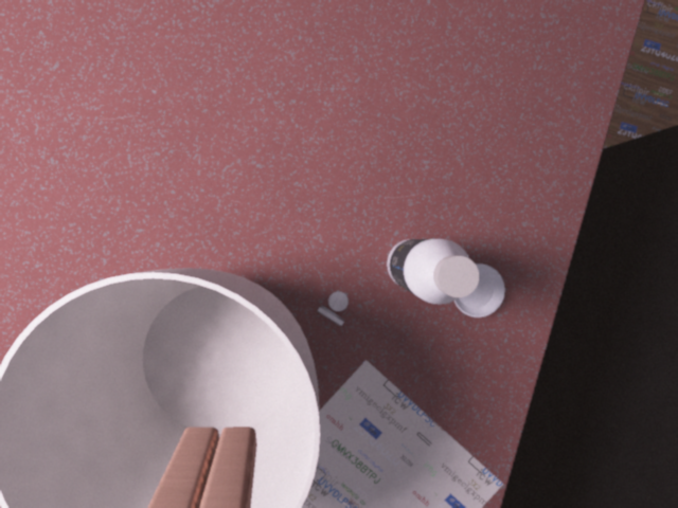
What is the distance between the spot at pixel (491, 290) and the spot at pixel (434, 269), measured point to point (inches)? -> 6.9 in
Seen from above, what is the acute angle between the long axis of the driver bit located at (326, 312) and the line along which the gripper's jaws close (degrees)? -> 32 deg
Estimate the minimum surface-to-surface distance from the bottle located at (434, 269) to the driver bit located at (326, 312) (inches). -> 2.7 in
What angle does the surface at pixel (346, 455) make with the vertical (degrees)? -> 90 deg
